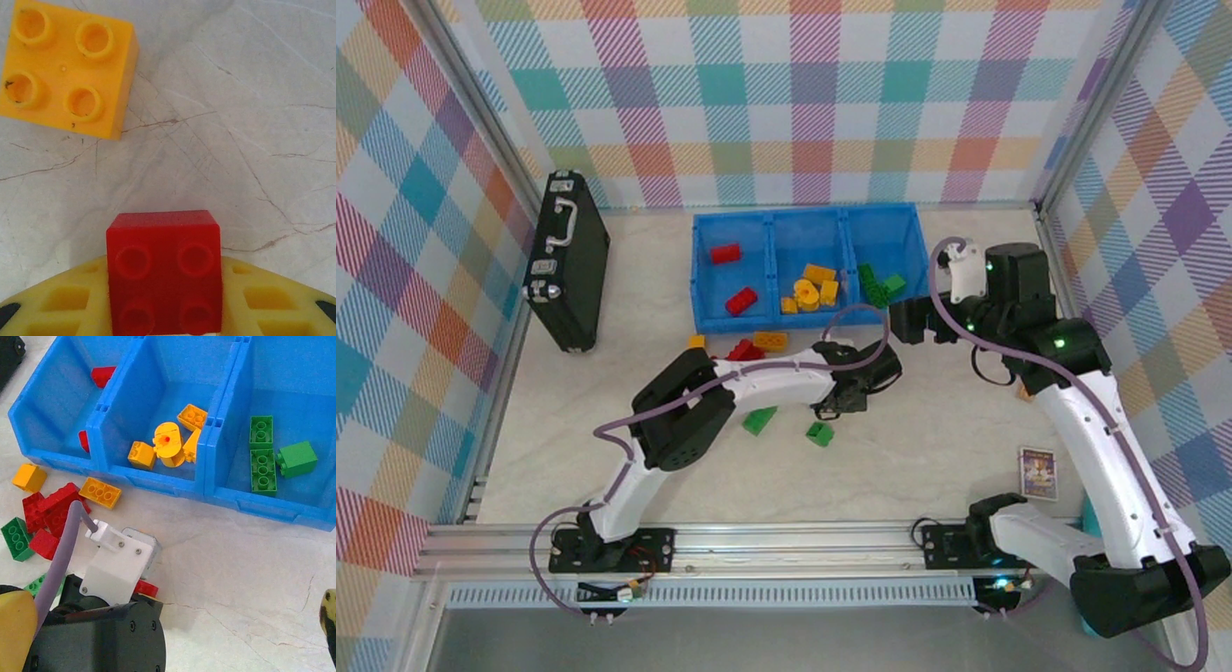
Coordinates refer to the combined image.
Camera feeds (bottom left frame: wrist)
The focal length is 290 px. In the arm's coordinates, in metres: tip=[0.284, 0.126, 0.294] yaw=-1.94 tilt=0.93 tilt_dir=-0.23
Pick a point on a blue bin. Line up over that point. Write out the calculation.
Blue bin: pixel (154, 480)
Going straight down, the gripper lands at: (221, 630)
Offset right in the picture ≈ -0.072 m
Offset up in the picture ≈ 0.180 m
Picture right, in the arm's axes = (cos(yaw), sin(yaw)) = (cos(-1.94), sin(-1.94)) = (-0.361, -0.933)
Picture up, in the arm's axes = (-sin(yaw), cos(yaw)) = (0.933, -0.361)
Move = offset right * picture right + offset up * picture up = -0.072 * (-0.361, -0.933) + 0.180 * (0.933, -0.361) = (0.194, 0.002) m
Target = tip + move = (0.284, 0.126) + (0.194, 0.002) = (0.478, 0.128) m
Distance to move = sqrt(0.194^2 + 0.002^2) = 0.194 m
Lined up before moving (within 0.02 m)? 0.194 >= 0.02, so no
